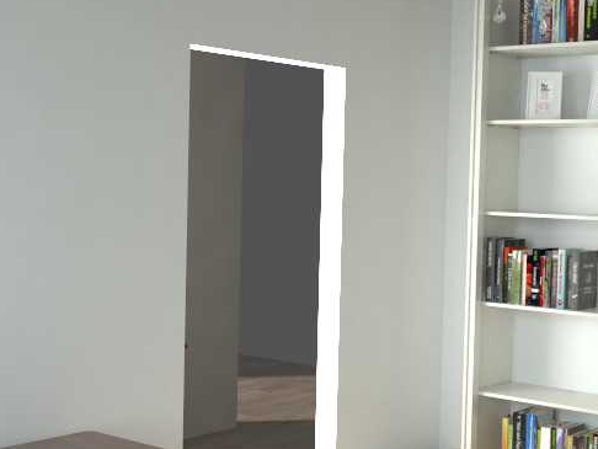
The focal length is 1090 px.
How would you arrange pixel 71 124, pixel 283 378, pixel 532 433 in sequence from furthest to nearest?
1. pixel 283 378
2. pixel 532 433
3. pixel 71 124

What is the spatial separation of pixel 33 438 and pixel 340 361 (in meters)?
1.57

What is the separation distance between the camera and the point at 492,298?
192 inches

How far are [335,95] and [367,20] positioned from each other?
375 millimetres

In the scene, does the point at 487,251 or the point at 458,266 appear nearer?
the point at 487,251

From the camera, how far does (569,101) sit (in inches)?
194

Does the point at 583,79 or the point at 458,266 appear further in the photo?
the point at 458,266

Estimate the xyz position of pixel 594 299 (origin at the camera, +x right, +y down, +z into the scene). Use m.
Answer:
(1.30, 0.33, 4.71)

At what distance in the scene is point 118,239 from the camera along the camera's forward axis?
3.87 metres

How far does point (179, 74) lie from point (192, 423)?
2914mm

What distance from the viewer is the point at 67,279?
146 inches

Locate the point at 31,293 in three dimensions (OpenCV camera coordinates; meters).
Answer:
(-0.86, 0.22, 3.61)

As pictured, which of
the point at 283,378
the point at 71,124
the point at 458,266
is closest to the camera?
the point at 71,124

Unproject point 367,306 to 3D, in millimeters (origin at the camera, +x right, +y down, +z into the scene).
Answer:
(310, 373, 4933)

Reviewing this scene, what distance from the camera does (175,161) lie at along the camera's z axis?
4043 mm

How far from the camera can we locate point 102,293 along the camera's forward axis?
383 centimetres

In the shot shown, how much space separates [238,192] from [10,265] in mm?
3103

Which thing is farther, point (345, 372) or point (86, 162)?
point (345, 372)

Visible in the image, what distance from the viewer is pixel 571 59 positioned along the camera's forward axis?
4.91 m

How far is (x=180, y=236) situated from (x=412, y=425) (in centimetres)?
179

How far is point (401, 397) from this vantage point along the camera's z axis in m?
5.17

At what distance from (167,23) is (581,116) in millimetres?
1983

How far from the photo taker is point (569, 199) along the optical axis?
194 inches
